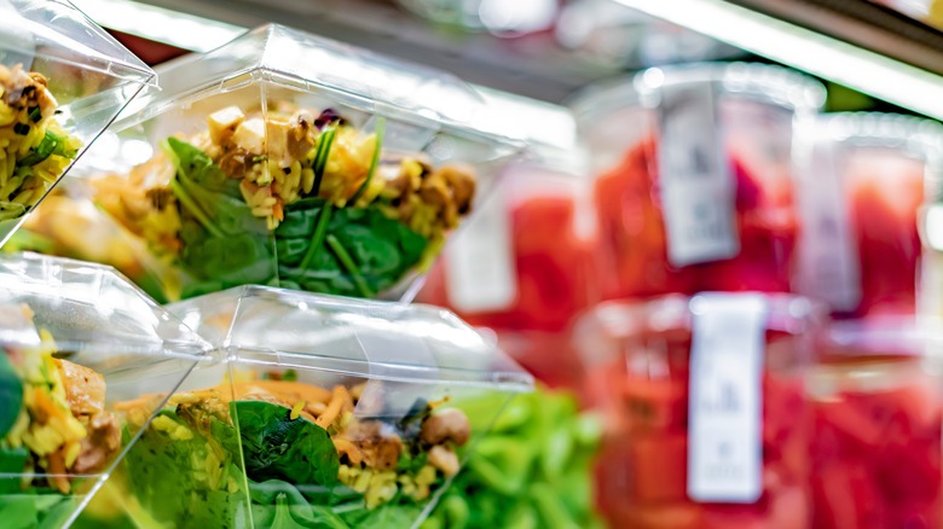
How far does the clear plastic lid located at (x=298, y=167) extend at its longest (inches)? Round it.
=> ~7 inches.
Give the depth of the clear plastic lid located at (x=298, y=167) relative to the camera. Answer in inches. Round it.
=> ~24 inches.
